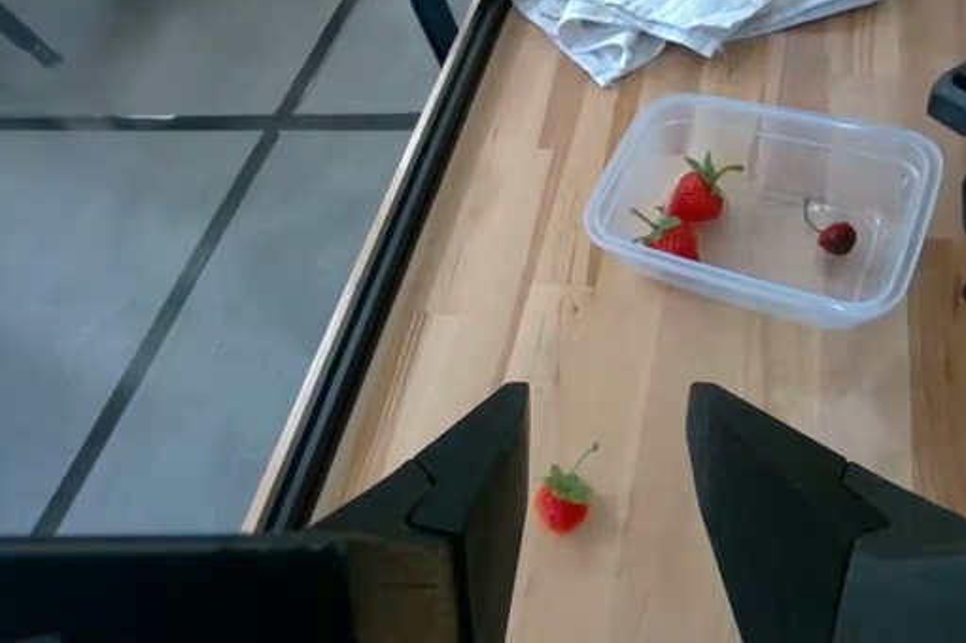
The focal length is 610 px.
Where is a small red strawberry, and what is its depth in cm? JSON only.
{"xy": [562, 500], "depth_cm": 31.5}
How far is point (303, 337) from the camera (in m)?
1.552
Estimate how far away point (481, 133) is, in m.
0.484
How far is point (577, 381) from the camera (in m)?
0.360
